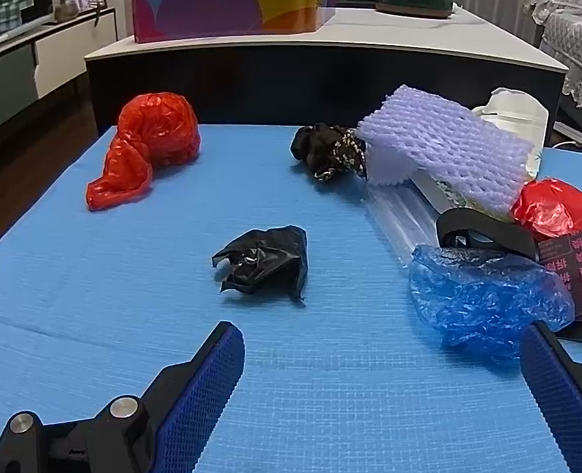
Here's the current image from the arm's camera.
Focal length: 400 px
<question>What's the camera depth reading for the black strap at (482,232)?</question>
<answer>0.220 metres.</answer>
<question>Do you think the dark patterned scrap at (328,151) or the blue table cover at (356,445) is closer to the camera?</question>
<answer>The blue table cover.</answer>
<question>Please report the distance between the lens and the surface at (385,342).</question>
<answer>0.212 metres.</answer>
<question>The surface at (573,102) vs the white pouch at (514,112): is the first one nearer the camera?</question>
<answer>No.</answer>
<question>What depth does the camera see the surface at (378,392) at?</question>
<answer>0.187 metres.</answer>
